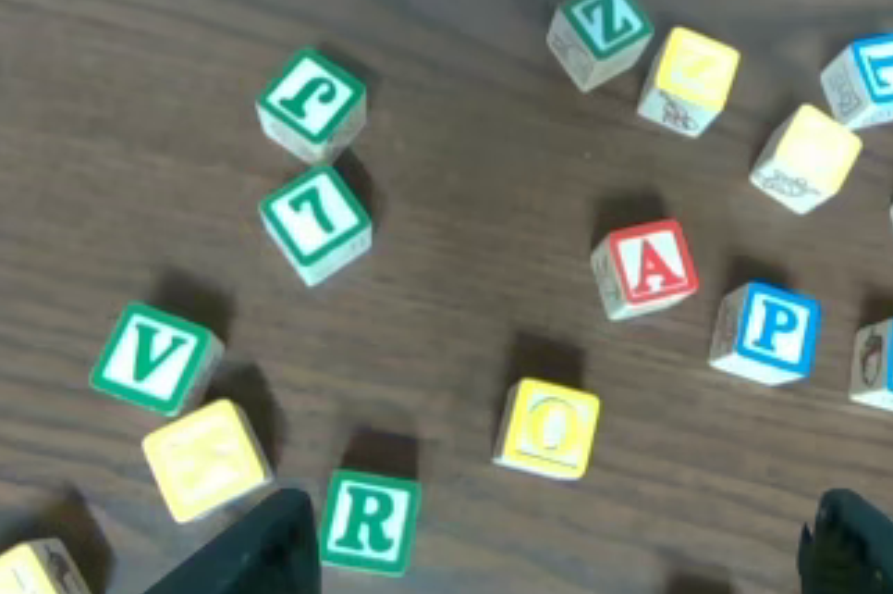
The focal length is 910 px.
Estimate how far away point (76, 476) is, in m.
0.311
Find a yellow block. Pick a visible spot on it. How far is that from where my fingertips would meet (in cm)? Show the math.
Where the fingertips would meet: pixel (546, 542), depth ~ 9.5 cm
Yellow block: pixel (206, 459), depth ~ 29.2 cm
Forward = object depth - fingertip depth = 29.2 - 9.5 = 19.7 cm
Right of the fingertips ~ -11.3 cm
Down from the fingertips ~ 4.3 cm
Distance = sqrt(forward**2 + right**2 + down**2) = sqrt(19.7**2 + (-11.3)**2 + 4.3**2) = 23.1 cm
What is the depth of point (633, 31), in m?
0.368
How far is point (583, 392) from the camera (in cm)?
32.3
